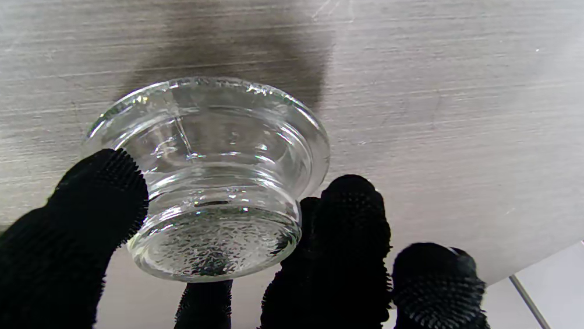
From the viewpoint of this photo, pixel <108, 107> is 11 cm away.
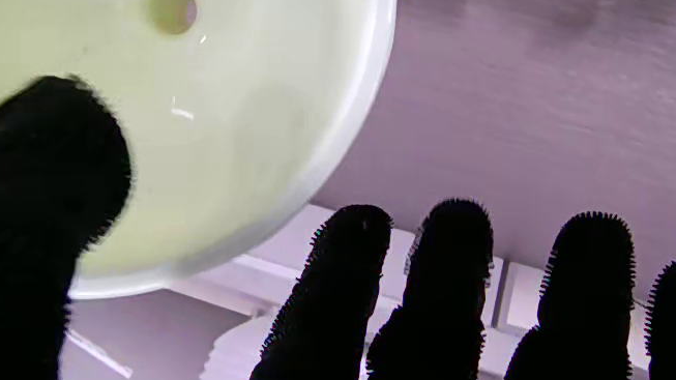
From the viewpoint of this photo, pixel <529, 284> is 45 cm away.
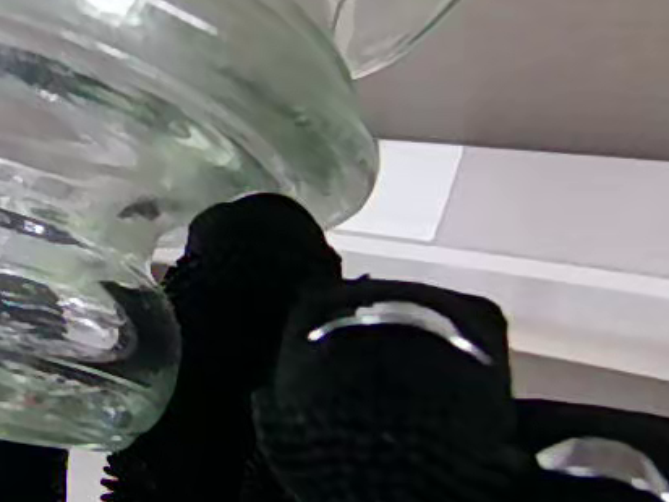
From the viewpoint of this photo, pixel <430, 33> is 38 cm away.
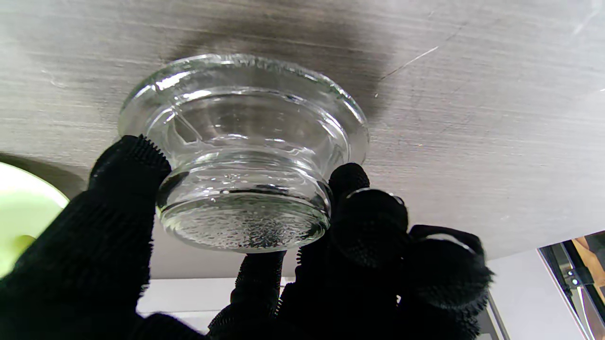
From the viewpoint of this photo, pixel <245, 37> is 8 cm away.
